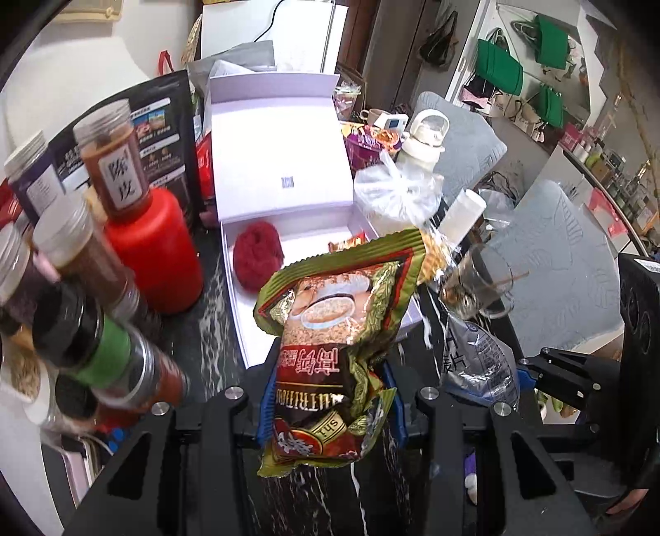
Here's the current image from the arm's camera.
Prompt: By what amount is the point at x=260, y=132 deeper than the point at x=471, y=364? Use inches.
Response: That's about 9.1 inches.

Prompt: I'd like the distance from the camera to the point at x=142, y=184. Use inches.
Response: About 7.4 inches from the camera.

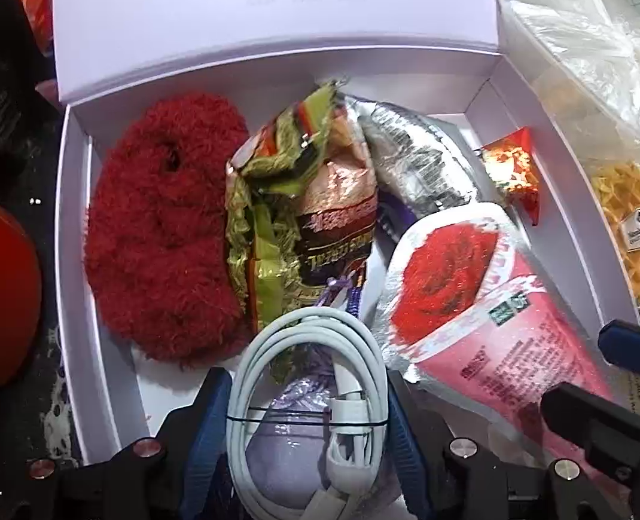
Prompt: I'd like the distance from the camera to the point at x=310, y=372. Use inches.
Response: About 4.4 inches from the camera.

